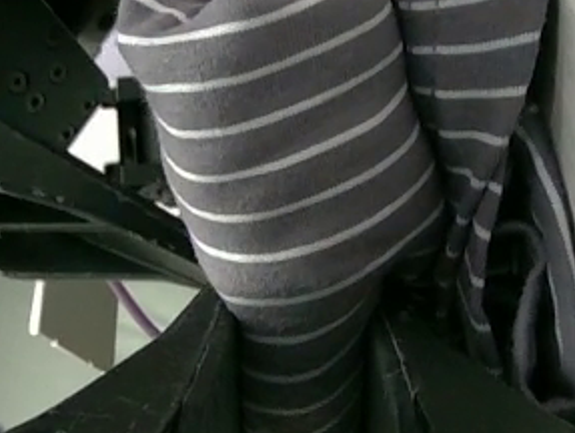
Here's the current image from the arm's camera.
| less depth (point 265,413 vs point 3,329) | point 265,413 |
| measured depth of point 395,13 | 11 cm |
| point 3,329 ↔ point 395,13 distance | 280 cm |
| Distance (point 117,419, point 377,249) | 5 cm |
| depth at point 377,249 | 11 cm |
